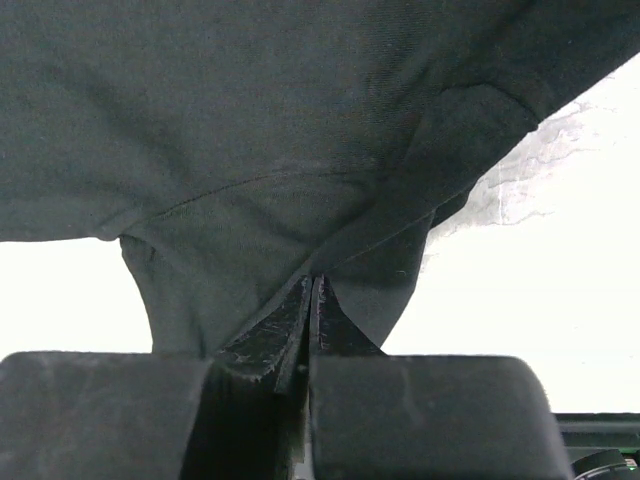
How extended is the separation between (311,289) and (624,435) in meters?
0.26

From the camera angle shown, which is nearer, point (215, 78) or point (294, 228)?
point (215, 78)

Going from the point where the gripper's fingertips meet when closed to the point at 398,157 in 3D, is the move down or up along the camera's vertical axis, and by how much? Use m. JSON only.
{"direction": "up", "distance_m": 0.051}

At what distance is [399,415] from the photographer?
0.03 meters

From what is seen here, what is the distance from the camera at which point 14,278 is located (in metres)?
0.20

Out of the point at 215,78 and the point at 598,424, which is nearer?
the point at 215,78

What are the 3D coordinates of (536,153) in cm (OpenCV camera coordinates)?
(8.5, -3.4, 15.9)

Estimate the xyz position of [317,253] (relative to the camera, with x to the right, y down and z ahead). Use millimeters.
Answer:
(-5, 7, 176)

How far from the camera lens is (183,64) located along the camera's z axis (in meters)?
0.15

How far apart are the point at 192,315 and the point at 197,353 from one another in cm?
2.5

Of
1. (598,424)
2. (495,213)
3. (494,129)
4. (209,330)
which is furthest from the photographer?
(598,424)

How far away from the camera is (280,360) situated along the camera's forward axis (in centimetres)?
7.4

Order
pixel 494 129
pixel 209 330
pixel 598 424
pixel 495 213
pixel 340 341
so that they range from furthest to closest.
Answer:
1. pixel 598 424
2. pixel 209 330
3. pixel 495 213
4. pixel 494 129
5. pixel 340 341

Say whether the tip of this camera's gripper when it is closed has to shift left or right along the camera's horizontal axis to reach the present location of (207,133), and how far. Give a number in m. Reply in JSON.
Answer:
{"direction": "left", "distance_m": 0.044}

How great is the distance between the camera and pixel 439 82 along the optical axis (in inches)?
5.71

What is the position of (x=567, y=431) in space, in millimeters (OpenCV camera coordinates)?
(155, 125, 251)

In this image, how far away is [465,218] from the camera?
17.6 cm

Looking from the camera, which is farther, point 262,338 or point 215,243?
point 215,243

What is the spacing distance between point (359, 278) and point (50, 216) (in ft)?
0.48

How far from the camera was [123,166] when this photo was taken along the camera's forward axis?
0.17 m

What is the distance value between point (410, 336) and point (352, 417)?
193 millimetres

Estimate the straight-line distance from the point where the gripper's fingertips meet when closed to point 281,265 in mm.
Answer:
41

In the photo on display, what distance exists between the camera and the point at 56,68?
0.494ft

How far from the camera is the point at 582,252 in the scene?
0.599 feet

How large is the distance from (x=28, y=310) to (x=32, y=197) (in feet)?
0.25

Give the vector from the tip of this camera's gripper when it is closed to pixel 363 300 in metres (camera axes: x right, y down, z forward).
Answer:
(0.022, 0.011, 0.034)
